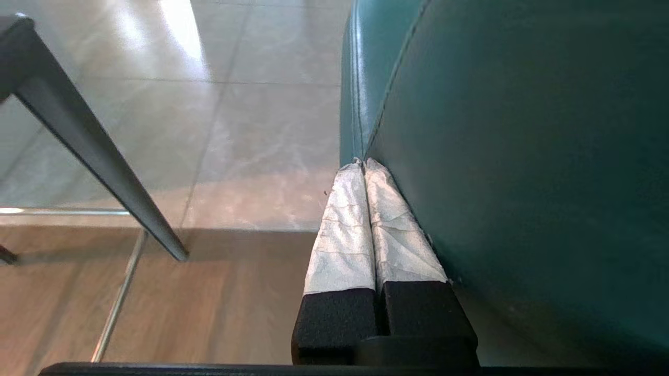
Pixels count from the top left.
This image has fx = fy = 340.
Please tell me the depth of pixel (107, 49) as seen from the camera. Reply in plain English. The photo places pixel (107, 49) at a depth of 1229 mm.
If I'm looking through this camera, how far away is pixel (290, 160)? Reply in plain English. The camera sees pixel (290, 160) at a depth of 977 mm.
how far pixel (151, 307) from pixel (152, 220)
Reply in plain English. The direct distance between pixel (151, 307) and pixel (152, 220) works out to 207 mm.
Depth estimate for pixel (240, 33), please. Reply in plain English. The distance between the lens and pixel (240, 33) is 1341 mm.
Is pixel (151, 307) less than 2000 mm out from the lens? yes
How far into the scene is pixel (77, 315), counting from the camera? Reply in plain English. The photo places pixel (77, 315) at a depth of 690 mm.
Tell me how far it is between pixel (240, 33) and pixel (290, 160). Reply in plain English. The distance of pixel (240, 33) from pixel (290, 160) is about 699 mm.
Could you estimate how far pixel (152, 220) is from the camera? Reply in plain English. Along the camera's viewing axis, pixel (152, 220) is 633 mm out.
